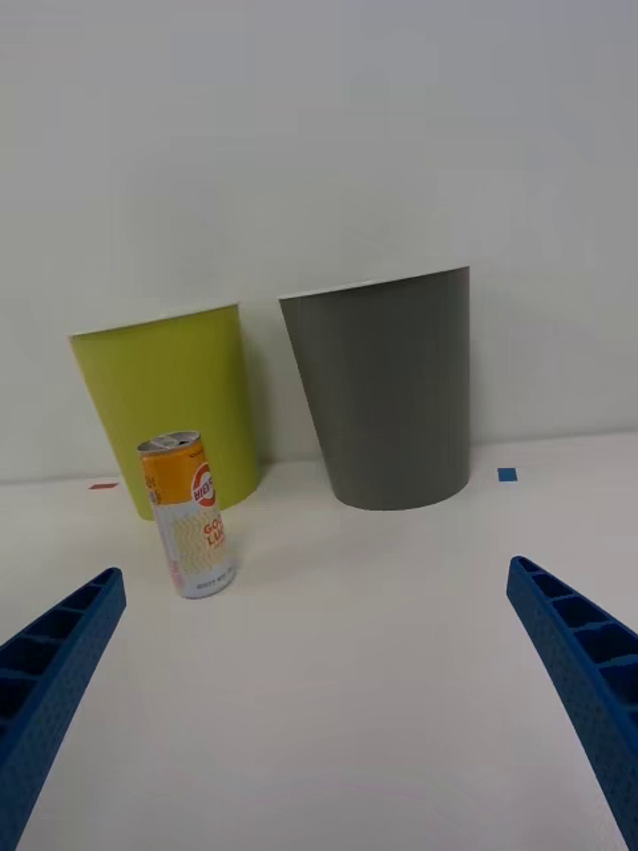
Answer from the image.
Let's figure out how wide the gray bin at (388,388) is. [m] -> 0.165 m
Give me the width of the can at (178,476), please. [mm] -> 49 mm
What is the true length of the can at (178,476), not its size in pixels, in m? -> 0.139 m
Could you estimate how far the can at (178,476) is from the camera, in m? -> 0.408 m
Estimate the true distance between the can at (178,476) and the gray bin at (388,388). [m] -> 0.207 m
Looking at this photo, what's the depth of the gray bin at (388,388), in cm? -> 48.9 cm
